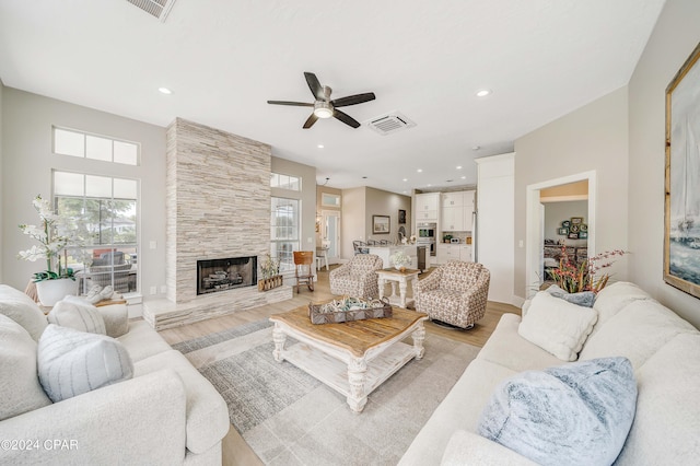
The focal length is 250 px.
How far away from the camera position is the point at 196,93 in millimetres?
2889

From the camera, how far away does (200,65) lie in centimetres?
238

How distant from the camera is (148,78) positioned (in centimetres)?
261

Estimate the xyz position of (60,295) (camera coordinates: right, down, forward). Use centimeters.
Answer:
(-264, 57, 224)

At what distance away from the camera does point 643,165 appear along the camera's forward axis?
2.12 metres

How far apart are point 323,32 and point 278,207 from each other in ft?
13.3

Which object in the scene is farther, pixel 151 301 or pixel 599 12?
pixel 151 301

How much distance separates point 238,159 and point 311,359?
11.7 feet

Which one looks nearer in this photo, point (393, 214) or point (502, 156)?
point (502, 156)

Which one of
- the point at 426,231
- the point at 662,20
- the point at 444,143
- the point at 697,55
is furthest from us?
the point at 426,231

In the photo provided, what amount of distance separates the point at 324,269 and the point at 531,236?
5804 mm

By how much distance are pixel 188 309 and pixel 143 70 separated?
2.91 metres

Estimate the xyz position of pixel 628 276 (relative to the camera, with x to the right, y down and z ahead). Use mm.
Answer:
(2762, 429, 2436)

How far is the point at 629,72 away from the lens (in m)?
2.40

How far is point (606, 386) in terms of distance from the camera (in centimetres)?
79

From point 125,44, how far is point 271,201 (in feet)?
11.4

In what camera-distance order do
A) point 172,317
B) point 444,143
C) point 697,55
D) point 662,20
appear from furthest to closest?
1. point 444,143
2. point 172,317
3. point 662,20
4. point 697,55

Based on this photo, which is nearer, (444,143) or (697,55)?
(697,55)

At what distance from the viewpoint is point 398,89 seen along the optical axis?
2729mm

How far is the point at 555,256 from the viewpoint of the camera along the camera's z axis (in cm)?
670

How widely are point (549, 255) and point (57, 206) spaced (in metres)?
10.5

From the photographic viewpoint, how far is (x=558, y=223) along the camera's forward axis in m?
7.45

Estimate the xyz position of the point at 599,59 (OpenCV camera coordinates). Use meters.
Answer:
(2.28, -1.58, 2.23)
